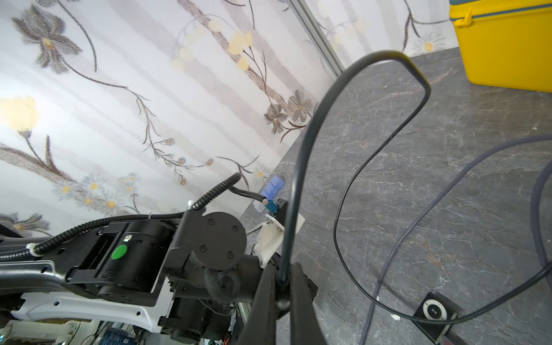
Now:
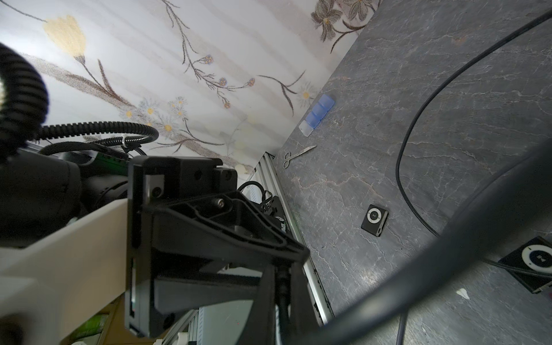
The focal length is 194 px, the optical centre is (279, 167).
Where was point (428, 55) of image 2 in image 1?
[346, 153]
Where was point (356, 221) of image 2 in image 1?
hidden
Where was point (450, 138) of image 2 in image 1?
[367, 215]
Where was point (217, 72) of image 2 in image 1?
[177, 152]
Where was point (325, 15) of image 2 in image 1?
[275, 116]
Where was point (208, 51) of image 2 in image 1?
[170, 135]
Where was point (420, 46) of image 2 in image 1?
[341, 145]
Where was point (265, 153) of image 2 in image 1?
hidden
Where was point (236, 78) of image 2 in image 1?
[195, 158]
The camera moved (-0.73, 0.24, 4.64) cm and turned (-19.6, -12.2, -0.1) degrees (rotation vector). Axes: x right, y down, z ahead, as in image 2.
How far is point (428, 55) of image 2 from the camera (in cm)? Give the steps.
Same point in image 1: (346, 153)
Lens distortion: small, but non-square pixels can throw off triangulation
Estimated depth ≈ 34.3 cm
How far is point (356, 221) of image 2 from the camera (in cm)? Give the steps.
Same point in image 1: hidden, so can't triangulate
Estimated depth ≈ 33.9 cm
